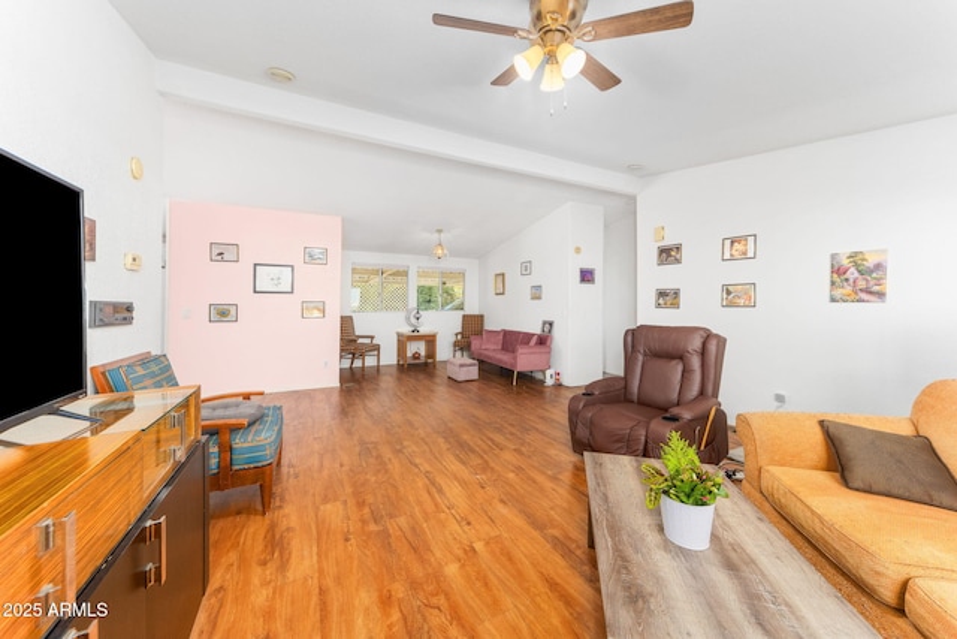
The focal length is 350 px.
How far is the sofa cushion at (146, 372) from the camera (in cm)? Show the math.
Edges: (121, 372), (174, 372)
Physical size: about 28.2 cm
Apparent size = 174 - 121 = 53 px
Depth = focal length * physical size / apparent size = 350 * 28.2 / 53 = 186.2 cm
